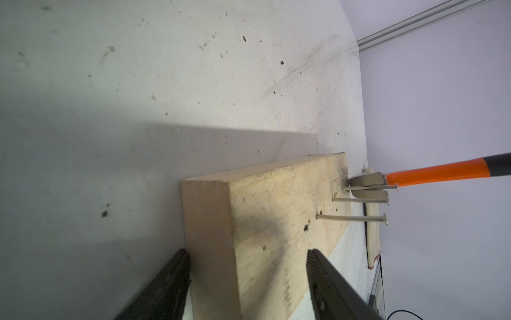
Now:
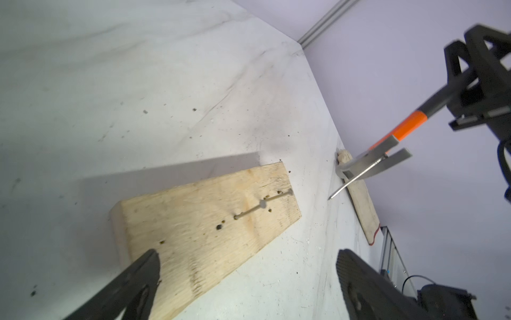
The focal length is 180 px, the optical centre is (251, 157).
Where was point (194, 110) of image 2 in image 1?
[281, 63]
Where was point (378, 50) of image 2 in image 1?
[437, 80]
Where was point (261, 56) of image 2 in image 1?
[333, 38]
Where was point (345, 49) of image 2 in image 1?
[403, 68]
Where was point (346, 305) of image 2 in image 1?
on the gripper
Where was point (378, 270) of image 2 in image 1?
[368, 293]
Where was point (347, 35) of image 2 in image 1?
[410, 53]
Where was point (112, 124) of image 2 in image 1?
[214, 35]
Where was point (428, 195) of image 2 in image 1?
[433, 240]
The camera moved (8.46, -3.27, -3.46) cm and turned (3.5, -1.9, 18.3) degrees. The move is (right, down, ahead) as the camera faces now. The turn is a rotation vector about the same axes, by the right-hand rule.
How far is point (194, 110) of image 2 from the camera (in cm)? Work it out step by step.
In image 1: (281, 63)
Lens distortion: small, but non-square pixels can throw off triangulation
Depth ≈ 23.7 cm
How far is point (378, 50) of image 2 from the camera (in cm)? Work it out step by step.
In image 1: (437, 80)
Lens distortion: small, but non-square pixels can throw off triangulation
Depth ≈ 59.2 cm
